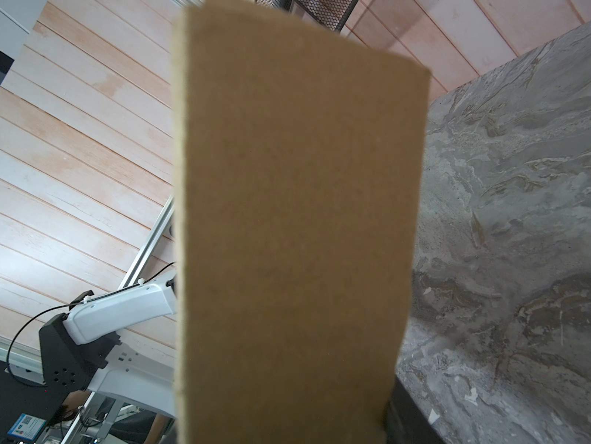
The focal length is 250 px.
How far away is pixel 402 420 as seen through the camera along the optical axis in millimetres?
60

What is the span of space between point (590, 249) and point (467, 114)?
0.294m

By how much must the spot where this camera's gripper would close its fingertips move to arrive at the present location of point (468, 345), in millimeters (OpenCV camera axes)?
(178, 70, 160)

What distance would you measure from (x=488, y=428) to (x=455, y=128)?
40.3cm

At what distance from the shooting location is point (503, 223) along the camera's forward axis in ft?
0.921

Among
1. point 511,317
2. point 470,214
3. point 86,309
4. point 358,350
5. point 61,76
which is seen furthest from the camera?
point 61,76

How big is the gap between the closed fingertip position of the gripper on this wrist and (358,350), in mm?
43

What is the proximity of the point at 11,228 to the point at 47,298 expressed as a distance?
0.199 m

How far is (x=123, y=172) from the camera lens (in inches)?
28.62

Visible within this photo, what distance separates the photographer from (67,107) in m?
0.683

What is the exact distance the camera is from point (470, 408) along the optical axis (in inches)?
9.09

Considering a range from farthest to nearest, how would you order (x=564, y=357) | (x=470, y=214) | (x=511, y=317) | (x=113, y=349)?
1. (x=113, y=349)
2. (x=470, y=214)
3. (x=511, y=317)
4. (x=564, y=357)

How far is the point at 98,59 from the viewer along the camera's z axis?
686 millimetres

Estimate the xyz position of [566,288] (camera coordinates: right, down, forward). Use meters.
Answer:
(0.230, 0.053, 0.208)

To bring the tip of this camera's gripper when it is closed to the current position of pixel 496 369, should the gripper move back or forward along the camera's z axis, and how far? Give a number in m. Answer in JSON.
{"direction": "forward", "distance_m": 0.130}

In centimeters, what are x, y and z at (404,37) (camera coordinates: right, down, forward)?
(21.1, -33.5, 47.2)

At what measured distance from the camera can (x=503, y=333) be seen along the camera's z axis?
9.21 inches

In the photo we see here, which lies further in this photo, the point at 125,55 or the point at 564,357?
the point at 125,55

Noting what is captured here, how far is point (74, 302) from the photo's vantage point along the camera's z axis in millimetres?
454

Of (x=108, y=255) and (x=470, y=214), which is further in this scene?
(x=108, y=255)

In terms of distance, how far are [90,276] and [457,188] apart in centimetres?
92.7

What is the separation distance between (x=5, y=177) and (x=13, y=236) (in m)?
0.149

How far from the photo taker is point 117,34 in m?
0.687

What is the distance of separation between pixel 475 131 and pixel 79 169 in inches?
37.08

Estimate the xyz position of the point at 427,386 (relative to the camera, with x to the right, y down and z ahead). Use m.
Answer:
(0.146, 0.169, 0.274)

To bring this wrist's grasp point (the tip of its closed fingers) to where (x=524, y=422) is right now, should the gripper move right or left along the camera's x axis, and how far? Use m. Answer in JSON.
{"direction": "right", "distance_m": 0.179}
